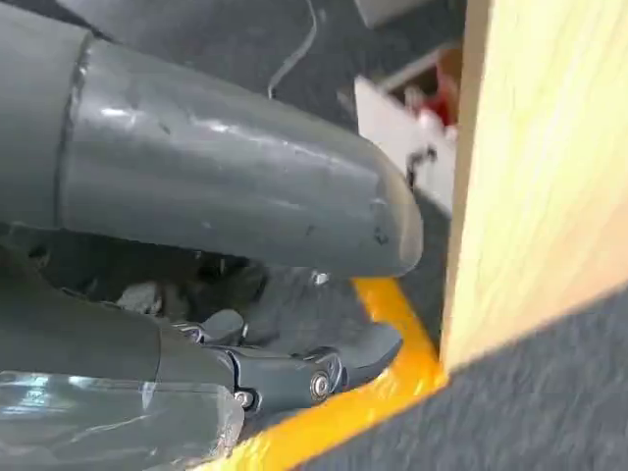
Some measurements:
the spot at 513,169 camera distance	0.258 meters
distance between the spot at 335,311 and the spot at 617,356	0.390 meters
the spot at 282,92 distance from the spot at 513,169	0.829 meters
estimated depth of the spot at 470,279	0.365 meters
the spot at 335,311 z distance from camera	0.698 meters
